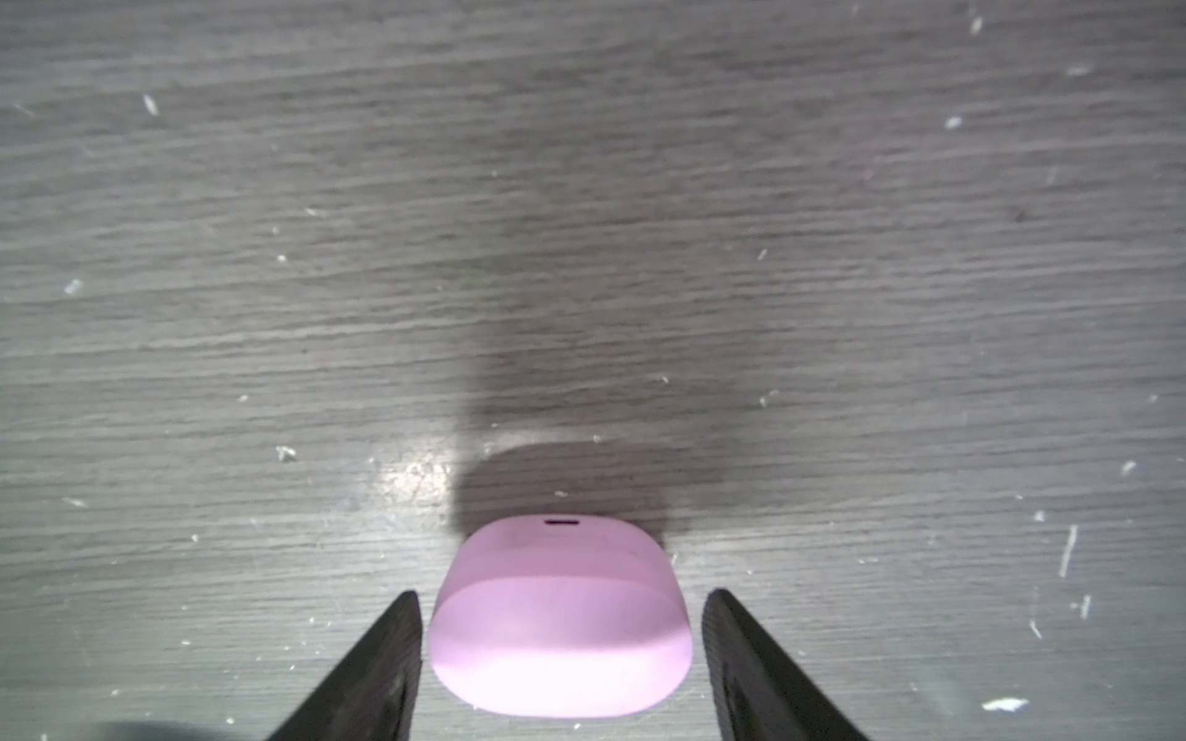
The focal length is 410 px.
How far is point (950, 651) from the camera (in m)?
0.123
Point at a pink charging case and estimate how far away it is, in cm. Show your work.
Location: (537, 659)
Endpoints: (433, 614), (688, 619)
Size in the image = sqrt((688 - 433)^2 + (619 - 614)^2) = 255 px
Actual size ≈ 5.4 cm
Distance = focal length * actual size / size in the image = 410 * 5.4 / 255 = 8.7 cm
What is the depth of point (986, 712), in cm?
13.2
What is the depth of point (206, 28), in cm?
7.4
